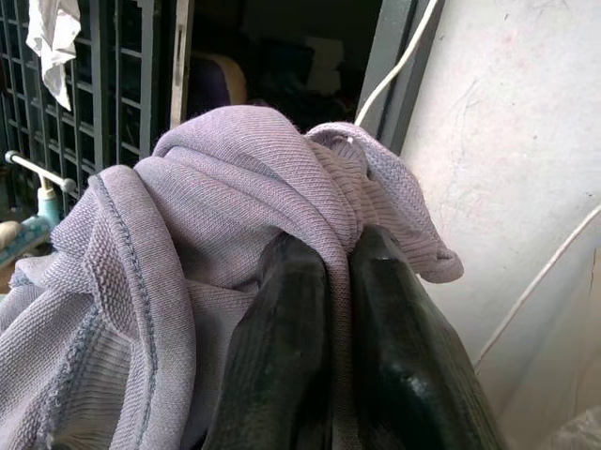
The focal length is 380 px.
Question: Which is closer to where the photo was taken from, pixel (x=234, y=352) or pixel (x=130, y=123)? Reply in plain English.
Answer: Out of pixel (x=234, y=352) and pixel (x=130, y=123), closest to the camera is pixel (x=234, y=352).

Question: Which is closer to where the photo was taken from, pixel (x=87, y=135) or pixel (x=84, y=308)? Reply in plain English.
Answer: Out of pixel (x=87, y=135) and pixel (x=84, y=308), closest to the camera is pixel (x=84, y=308).

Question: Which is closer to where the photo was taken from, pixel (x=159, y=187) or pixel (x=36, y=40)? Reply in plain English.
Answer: Out of pixel (x=159, y=187) and pixel (x=36, y=40), closest to the camera is pixel (x=159, y=187).

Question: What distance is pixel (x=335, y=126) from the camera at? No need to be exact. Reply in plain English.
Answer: The z-distance from the camera to pixel (x=335, y=126) is 11 centimetres.

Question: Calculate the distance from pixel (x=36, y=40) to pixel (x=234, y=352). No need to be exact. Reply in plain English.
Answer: The Euclidean distance from pixel (x=36, y=40) to pixel (x=234, y=352) measures 137 centimetres.

